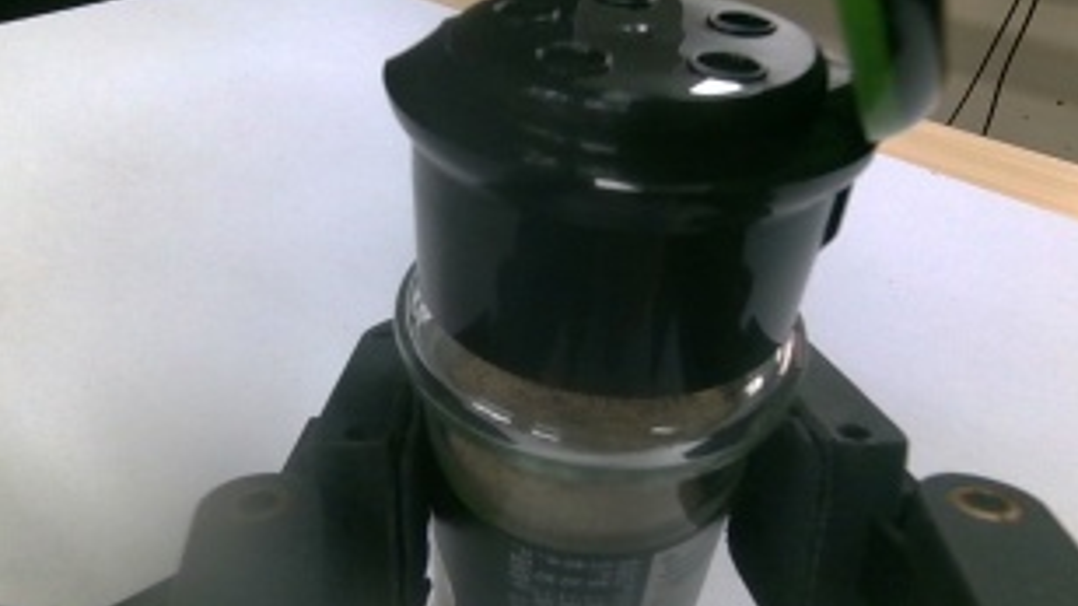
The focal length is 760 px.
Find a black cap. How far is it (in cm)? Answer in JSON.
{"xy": [642, 148], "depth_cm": 4.7}
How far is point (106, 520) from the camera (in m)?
0.15
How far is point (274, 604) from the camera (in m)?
0.05
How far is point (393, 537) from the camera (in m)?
0.07
